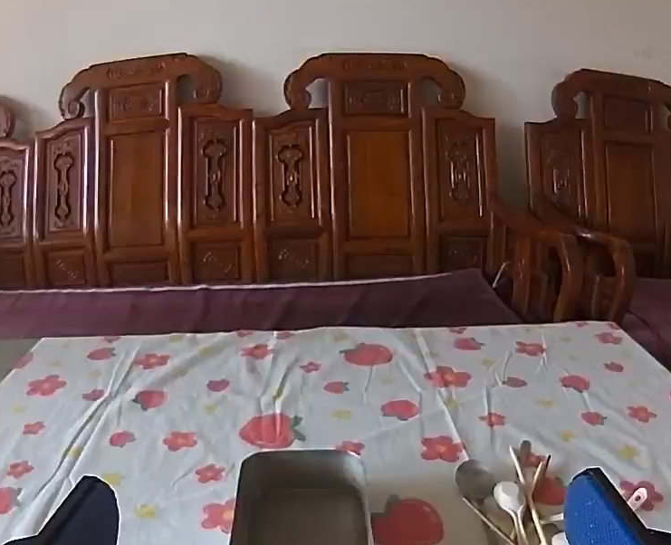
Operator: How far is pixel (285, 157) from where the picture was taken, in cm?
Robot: 156.0 cm
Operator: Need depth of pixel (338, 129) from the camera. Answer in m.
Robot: 1.552 m
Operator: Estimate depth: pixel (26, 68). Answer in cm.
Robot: 151.7 cm
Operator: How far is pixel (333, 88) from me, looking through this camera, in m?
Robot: 1.537 m
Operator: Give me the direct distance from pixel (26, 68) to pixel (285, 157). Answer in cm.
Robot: 92.0 cm
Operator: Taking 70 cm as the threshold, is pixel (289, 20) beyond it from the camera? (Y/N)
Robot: Y
